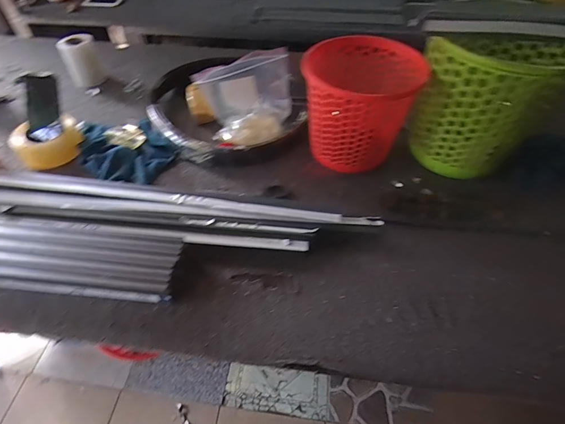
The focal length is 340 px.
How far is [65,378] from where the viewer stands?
135.8 centimetres

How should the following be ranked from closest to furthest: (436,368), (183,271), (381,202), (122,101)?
(436,368) < (183,271) < (381,202) < (122,101)

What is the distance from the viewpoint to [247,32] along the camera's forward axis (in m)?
1.362

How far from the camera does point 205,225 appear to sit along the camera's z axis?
553mm

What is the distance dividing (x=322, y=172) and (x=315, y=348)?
32.7 cm

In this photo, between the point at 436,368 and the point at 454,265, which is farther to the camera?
the point at 454,265

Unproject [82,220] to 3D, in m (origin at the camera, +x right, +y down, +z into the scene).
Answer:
(-0.332, 0.014, 0.554)

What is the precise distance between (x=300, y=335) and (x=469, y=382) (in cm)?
22.3

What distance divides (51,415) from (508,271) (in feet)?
5.277

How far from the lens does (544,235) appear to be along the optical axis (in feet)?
1.957

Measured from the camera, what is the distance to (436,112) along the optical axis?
0.599 metres

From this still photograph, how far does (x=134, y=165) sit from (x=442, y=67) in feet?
1.890

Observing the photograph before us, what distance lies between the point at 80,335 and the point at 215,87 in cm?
48.2

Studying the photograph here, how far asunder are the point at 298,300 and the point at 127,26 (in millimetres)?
1477

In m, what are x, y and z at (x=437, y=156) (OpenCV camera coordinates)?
(0.289, -0.104, 0.649)

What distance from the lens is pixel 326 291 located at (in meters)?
0.519

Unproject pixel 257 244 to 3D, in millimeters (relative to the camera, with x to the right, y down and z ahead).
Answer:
(-41, 52, 547)

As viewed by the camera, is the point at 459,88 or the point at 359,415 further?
the point at 359,415

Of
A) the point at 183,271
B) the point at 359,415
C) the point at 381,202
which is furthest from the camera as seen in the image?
the point at 359,415

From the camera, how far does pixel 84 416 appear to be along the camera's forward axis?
129.1 centimetres

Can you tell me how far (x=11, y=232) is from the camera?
521mm

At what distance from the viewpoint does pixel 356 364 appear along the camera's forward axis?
46.1cm

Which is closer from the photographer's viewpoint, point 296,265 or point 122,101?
point 296,265
